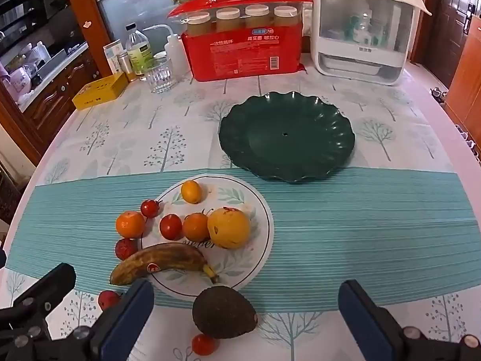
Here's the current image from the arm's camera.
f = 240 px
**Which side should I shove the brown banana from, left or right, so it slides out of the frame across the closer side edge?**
right

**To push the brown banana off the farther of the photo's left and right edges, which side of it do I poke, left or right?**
left

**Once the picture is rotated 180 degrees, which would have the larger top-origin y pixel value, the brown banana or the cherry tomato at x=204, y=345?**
the brown banana

